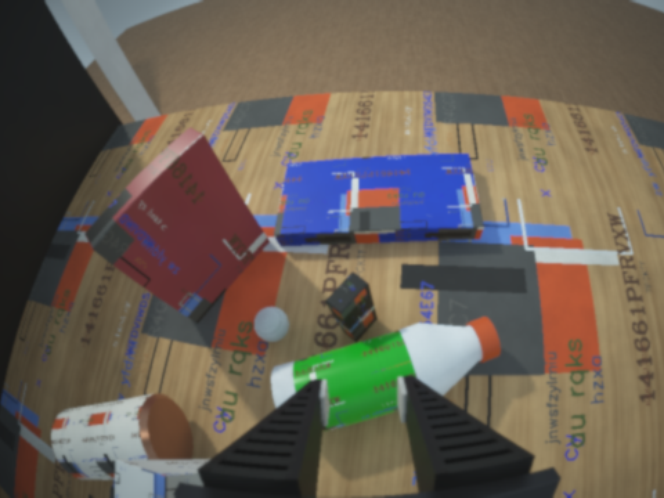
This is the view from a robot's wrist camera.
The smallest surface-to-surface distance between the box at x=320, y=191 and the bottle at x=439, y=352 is 8 centimetres.
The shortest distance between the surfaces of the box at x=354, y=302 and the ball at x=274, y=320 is 4 centimetres.
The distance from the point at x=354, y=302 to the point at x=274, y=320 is 8 centimetres.
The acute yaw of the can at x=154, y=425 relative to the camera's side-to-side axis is 14 degrees.
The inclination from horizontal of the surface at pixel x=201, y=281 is 90 degrees.
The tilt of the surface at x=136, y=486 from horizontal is 0 degrees.
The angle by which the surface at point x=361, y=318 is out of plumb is 0 degrees.
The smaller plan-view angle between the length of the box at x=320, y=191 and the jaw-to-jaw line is 4 degrees.
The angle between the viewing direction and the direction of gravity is 32 degrees.
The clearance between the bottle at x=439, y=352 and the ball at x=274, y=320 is 3 centimetres.
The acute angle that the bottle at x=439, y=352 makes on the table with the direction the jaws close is 14 degrees.
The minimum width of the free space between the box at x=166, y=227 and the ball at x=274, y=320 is 5 centimetres.
